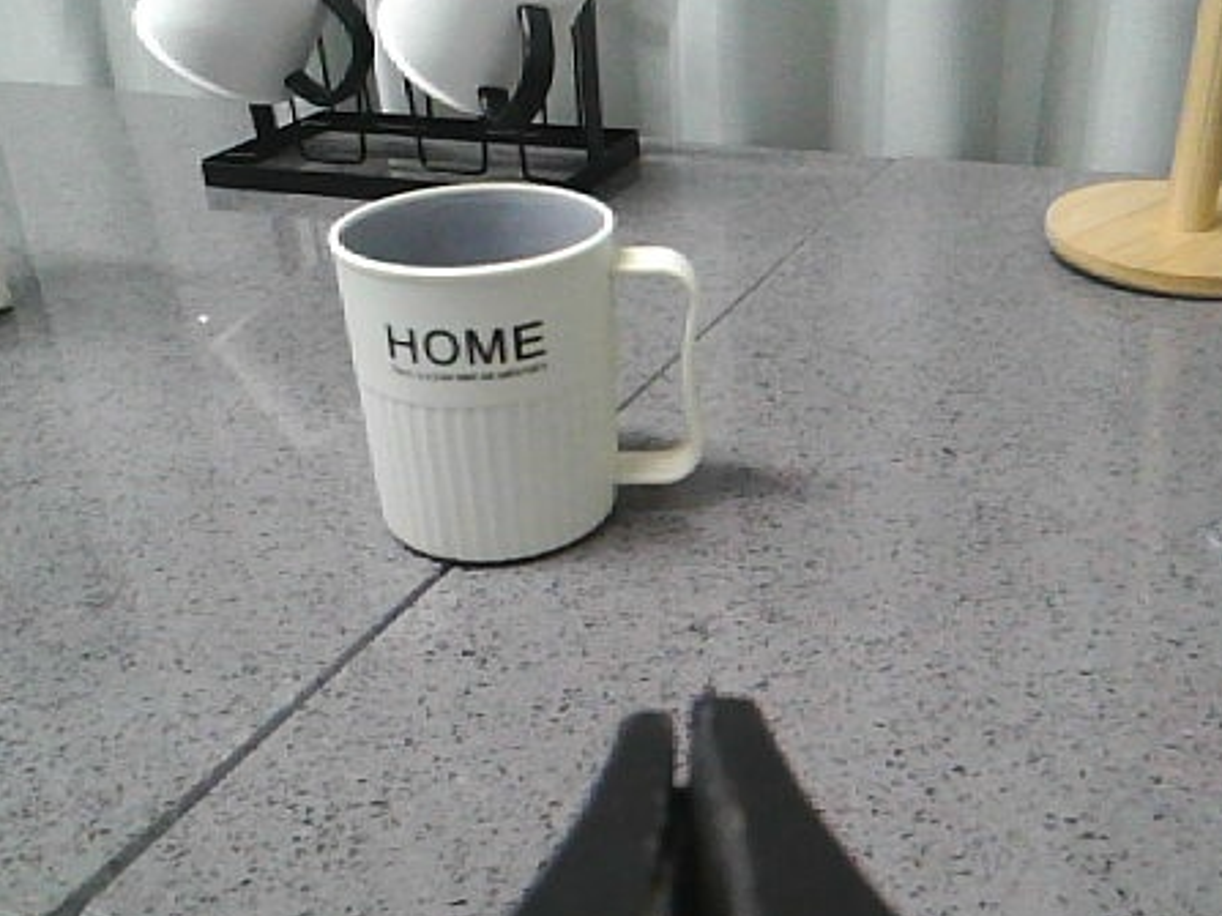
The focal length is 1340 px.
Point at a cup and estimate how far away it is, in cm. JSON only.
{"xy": [479, 288], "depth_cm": 36.0}
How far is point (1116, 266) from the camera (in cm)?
58.8
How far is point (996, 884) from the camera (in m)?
0.29
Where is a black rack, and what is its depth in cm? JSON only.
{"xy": [356, 151], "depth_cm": 80.8}
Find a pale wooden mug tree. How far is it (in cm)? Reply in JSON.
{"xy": [1190, 233], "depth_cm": 61.4}
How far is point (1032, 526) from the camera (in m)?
0.42
